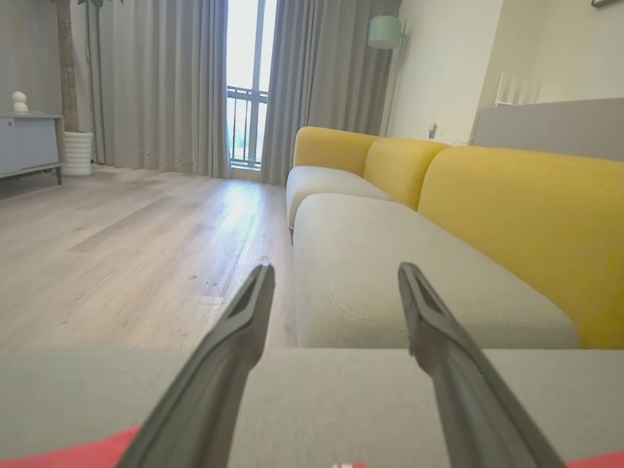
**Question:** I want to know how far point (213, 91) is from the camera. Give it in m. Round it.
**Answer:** The distance between the camera and point (213, 91) comes out to 3.4 metres.

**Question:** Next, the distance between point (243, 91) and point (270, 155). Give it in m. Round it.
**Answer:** A string stretched from point (243, 91) to point (270, 155) would measure 0.7 metres.

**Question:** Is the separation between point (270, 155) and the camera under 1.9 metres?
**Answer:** No

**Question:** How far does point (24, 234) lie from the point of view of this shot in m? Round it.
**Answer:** The distance between the lens and point (24, 234) is 1.5 metres.

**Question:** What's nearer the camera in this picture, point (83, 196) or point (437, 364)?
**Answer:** The nearer to the camera, of point (83, 196) and point (437, 364), is point (437, 364).

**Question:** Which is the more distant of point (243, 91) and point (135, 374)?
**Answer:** In this photo, of point (243, 91) and point (135, 374), the more distant one is point (243, 91).

